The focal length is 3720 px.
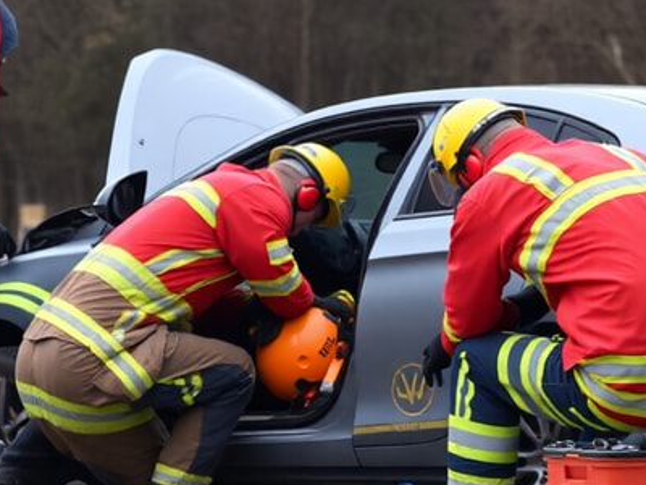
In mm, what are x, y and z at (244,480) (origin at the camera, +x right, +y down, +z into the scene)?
(-267, 811, 12662)

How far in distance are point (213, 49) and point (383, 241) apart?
50.9 m

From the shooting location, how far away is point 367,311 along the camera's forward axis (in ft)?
38.3

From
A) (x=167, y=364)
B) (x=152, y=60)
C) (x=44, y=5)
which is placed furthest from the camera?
(x=44, y=5)

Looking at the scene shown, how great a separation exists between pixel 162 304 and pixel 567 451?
10.2 feet

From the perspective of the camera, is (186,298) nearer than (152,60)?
Yes

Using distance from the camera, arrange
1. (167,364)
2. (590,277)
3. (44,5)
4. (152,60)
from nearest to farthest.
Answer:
(590,277), (167,364), (152,60), (44,5)

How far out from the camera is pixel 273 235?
1198 cm

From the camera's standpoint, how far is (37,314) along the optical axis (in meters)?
12.5

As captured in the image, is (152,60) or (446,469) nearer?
(446,469)

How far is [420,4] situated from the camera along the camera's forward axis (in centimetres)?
6220

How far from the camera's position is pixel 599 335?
396 inches

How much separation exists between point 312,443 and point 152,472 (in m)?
0.76

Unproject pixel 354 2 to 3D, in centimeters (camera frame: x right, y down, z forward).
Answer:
(53, -402, 6232)

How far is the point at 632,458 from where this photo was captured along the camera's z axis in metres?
9.02

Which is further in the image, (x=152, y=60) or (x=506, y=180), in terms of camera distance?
(x=152, y=60)

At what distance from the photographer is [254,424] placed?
41.1 feet

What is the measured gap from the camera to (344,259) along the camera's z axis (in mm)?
13227

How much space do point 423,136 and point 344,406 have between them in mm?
911

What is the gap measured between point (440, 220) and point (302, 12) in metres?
50.7

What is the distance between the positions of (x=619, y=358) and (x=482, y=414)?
59 centimetres

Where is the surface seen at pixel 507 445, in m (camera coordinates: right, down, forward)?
(0.52, 0.57, 10.43)

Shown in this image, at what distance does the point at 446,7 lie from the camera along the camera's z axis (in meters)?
62.0
